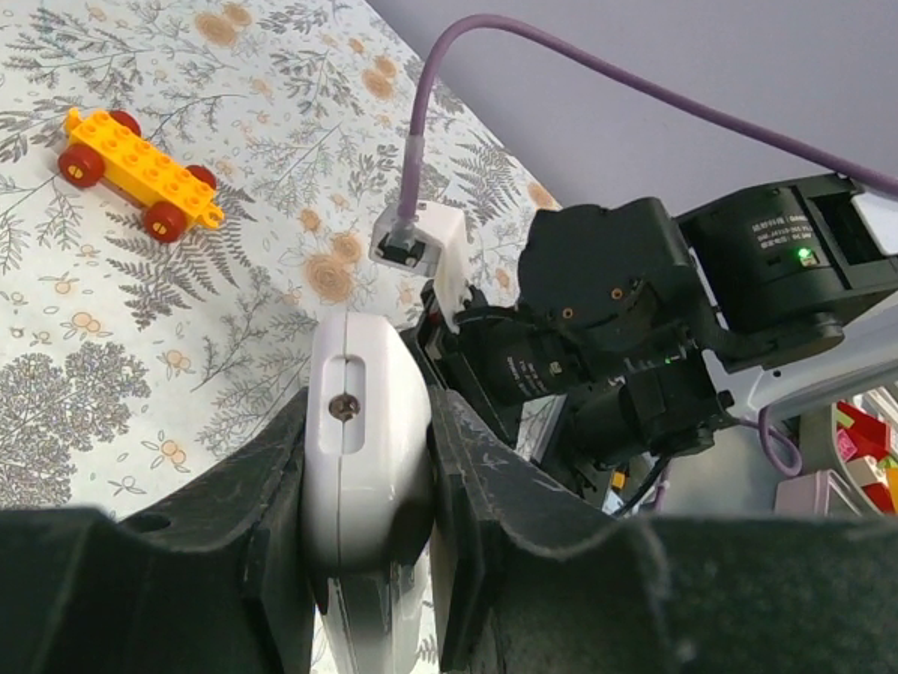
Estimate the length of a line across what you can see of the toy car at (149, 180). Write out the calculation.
Actual size ≈ 12.1 cm
Endpoints: (63, 124), (219, 227)
Apparent size = sqrt((219 - 63)^2 + (227 - 124)^2) = 187 px
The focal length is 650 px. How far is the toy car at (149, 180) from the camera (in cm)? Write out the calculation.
Distance from the camera = focal length * actual size / apparent size = 650 * 12.1 / 187 = 42.1 cm
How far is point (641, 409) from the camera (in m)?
0.524
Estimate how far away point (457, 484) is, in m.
0.091
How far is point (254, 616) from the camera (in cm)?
6.6
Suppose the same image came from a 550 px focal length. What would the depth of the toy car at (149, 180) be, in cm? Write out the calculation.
Distance from the camera = focal length * actual size / apparent size = 550 * 12.1 / 187 = 35.6 cm
